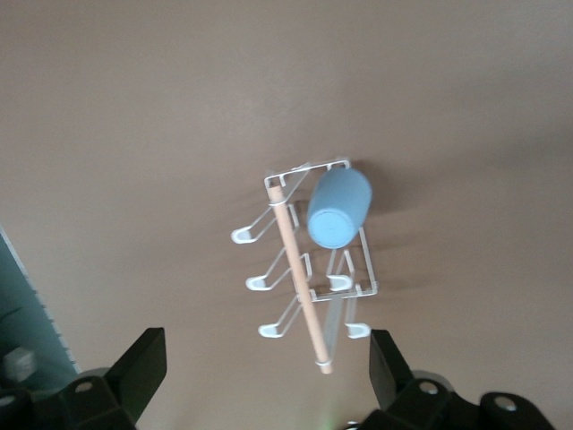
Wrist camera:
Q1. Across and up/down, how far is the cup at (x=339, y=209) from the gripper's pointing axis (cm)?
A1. Right 6.7 cm / up 5.3 cm.

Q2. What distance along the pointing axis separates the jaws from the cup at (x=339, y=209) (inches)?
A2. ~9.1 in.

